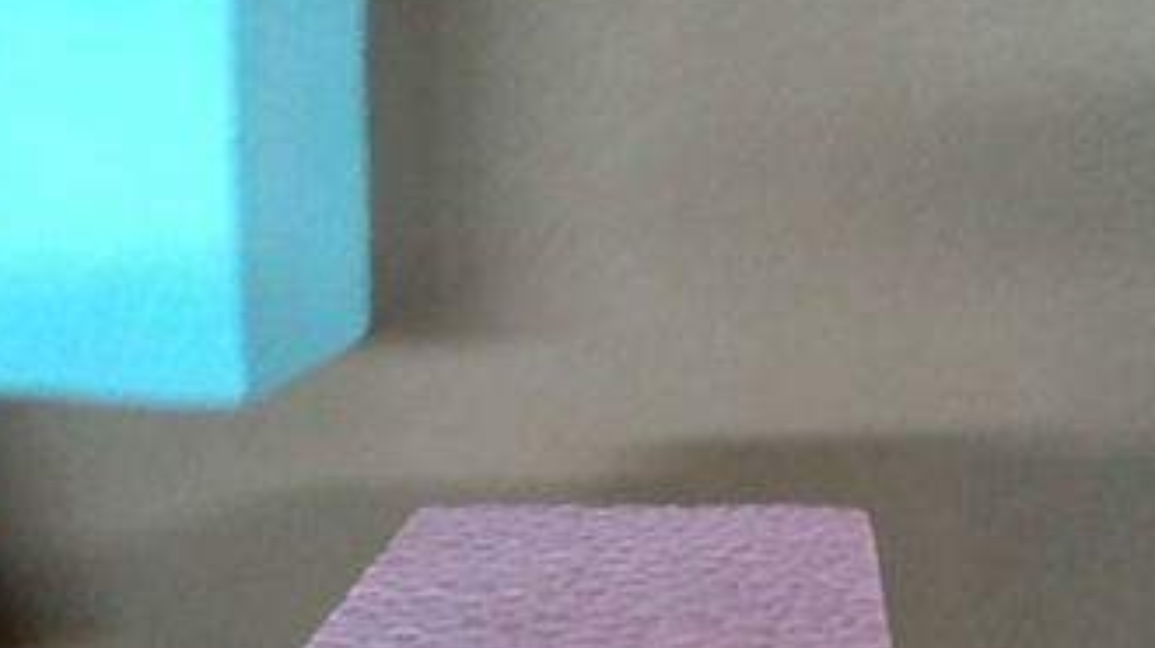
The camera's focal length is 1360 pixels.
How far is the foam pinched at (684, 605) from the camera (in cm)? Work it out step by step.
Physical size ≈ 5.9 cm
Opposite edges: (341, 605), (883, 605)
Size in pixels = 883 - 341 = 542 px
Depth = focal length · physical size / size in pixels = 1360 · 5.9 / 542 = 14.8 cm
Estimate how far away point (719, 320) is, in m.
0.231
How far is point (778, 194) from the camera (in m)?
0.227
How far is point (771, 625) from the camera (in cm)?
13.9
